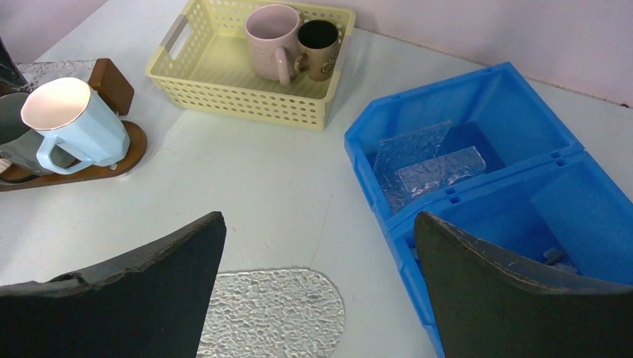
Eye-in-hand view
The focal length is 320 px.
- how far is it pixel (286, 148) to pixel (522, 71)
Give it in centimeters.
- 45.3 centimeters.
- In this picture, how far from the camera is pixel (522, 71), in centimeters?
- 57.9 centimeters.
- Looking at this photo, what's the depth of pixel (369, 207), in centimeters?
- 43.7 centimeters.
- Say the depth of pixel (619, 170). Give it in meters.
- 0.476 meters.
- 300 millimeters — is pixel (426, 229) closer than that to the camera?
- Yes.
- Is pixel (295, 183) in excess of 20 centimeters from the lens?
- Yes.
